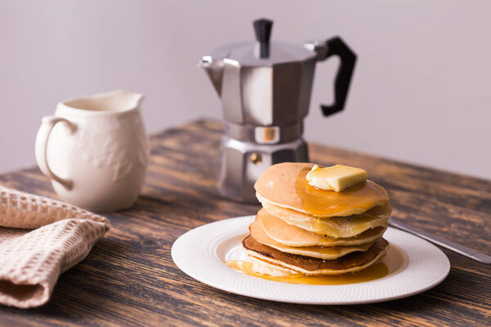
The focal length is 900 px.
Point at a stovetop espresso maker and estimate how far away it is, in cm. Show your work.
Position in the image: (268, 102)
Endpoints: (224, 195), (296, 45)
Size in the image = √((296 − 224)² + (195 − 45)²) = 166 px
True size ≈ 16.3 cm
Depth = focal length × true size ÷ size in the image = 900 × 16.3 ÷ 166 = 88.4 cm
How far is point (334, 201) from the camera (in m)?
0.662
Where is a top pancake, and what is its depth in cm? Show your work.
Position in the image: (314, 199)
Endpoints: (255, 182), (386, 203)
Size in the image = √((386 − 255)² + (203 − 182)²) = 133 px
True size ≈ 9.9 cm
Depth = focal length × true size ÷ size in the image = 900 × 9.9 ÷ 133 = 67.0 cm
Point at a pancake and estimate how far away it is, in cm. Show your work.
Position in the image: (313, 262)
Endpoints: (247, 252), (380, 258)
Size in the image = √((380 − 247)² + (258 − 252)²) = 133 px
True size ≈ 10.0 cm
Depth = focal length × true size ÷ size in the image = 900 × 10.0 ÷ 133 = 67.7 cm
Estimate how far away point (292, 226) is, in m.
0.674
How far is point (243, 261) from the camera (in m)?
0.717
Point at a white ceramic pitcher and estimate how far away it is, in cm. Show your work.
Position in the image: (95, 150)
Endpoints: (91, 210), (101, 93)
Size in the image = √((101 − 91)² + (210 − 93)²) = 117 px
True size ≈ 10.7 cm
Depth = focal length × true size ÷ size in the image = 900 × 10.7 ÷ 117 = 82.3 cm
